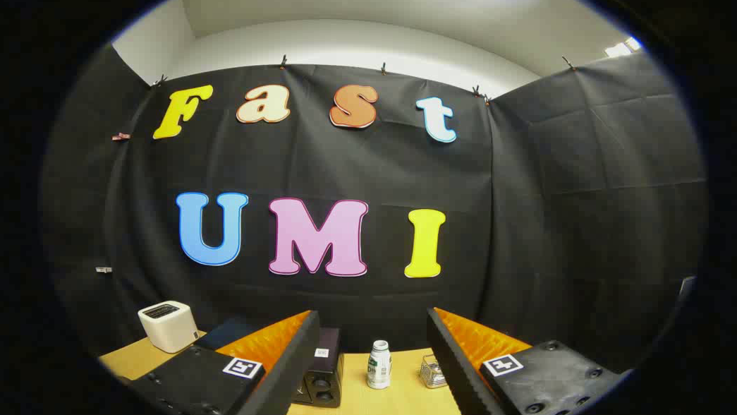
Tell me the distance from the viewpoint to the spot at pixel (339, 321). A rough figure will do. Around 78 cm.
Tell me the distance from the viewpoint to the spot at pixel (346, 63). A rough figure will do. Around 106 cm.
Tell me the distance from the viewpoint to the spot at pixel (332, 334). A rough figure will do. Around 52 cm.
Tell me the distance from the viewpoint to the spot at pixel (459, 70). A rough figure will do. Around 144 cm.
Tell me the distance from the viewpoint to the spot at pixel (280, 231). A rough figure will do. Around 80 cm.
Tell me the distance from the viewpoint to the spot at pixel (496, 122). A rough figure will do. Around 107 cm.
